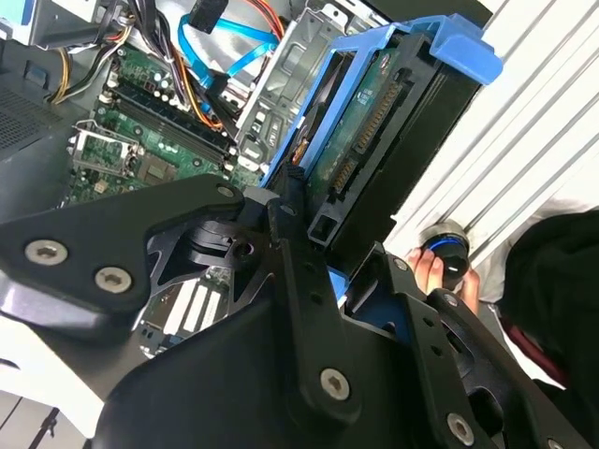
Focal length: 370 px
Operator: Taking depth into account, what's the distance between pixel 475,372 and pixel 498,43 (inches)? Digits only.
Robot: 15.9
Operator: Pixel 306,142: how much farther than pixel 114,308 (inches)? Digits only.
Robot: 4.2
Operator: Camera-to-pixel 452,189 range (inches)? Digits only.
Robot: 18.9
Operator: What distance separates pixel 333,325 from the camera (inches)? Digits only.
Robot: 3.0
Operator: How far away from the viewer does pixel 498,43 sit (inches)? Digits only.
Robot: 15.4
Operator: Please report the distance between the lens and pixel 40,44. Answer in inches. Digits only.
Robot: 10.2
